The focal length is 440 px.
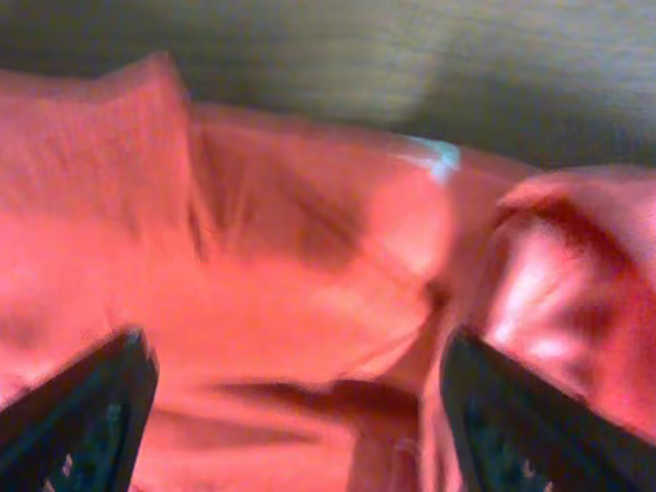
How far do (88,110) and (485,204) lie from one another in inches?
4.10

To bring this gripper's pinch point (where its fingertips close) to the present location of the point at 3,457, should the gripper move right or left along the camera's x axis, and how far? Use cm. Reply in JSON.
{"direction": "left", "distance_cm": 3.0}

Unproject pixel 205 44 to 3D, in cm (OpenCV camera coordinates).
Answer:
(-4.0, -6.6, 14.2)

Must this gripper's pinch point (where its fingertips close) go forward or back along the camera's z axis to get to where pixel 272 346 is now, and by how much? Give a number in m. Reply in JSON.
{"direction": "forward", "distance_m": 0.036}

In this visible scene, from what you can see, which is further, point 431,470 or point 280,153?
point 431,470

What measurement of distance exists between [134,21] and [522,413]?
155mm

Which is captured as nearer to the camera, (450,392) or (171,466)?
(450,392)

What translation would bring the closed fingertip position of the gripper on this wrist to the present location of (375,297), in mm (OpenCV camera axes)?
(20, -20, 32)

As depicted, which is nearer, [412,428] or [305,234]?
[305,234]

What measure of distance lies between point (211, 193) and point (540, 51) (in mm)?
106

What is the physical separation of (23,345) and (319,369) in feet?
0.293

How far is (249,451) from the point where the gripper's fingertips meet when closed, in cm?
6.4

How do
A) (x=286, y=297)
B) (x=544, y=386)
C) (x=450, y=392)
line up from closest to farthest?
(x=544, y=386), (x=450, y=392), (x=286, y=297)

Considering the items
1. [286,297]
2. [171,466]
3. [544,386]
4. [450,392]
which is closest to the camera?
[544,386]

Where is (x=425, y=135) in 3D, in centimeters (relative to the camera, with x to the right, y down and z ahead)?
(3.1, -3.5, 14.3)

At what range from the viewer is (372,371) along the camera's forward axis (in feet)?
0.449

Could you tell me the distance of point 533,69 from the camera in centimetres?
13.7

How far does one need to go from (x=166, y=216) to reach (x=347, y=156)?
0.165 feet

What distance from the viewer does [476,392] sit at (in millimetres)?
91

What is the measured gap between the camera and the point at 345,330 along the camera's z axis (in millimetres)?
129

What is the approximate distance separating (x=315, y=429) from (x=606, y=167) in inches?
4.85

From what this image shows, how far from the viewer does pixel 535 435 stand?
71mm

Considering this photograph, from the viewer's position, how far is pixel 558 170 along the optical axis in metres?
0.142

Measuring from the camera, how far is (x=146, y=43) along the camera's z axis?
143mm

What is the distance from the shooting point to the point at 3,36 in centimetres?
14.6

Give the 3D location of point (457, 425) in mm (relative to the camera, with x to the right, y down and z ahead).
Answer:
(28, 40, 100)

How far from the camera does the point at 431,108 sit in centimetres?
14.1
